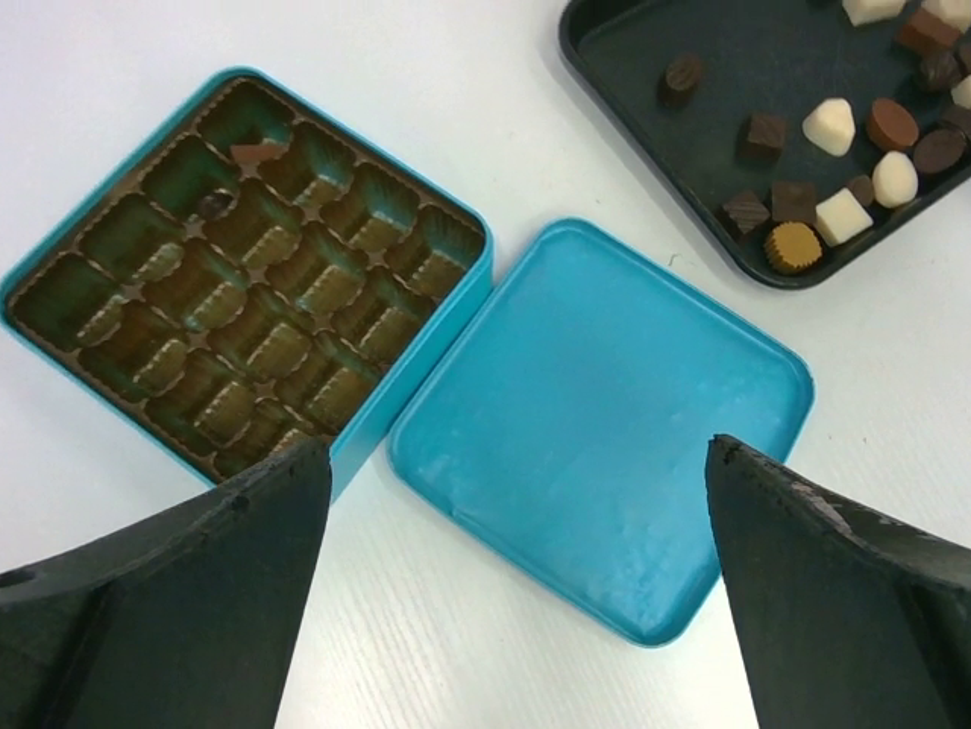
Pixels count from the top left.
Which sideways direction, left or right, would bring the gripper nearer to the chocolate at (x=941, y=148) as the camera sees it?
Options: right | left
right
Starting from the centre of the picture, which direction leads toward the chocolate at (x=941, y=148), right or left?
Options: right | left
right
Drag the black tray at (x=785, y=53) horizontally toward the nearest side edge of the frame. Which of its sides is at the back, left or right?
Options: right | left
left
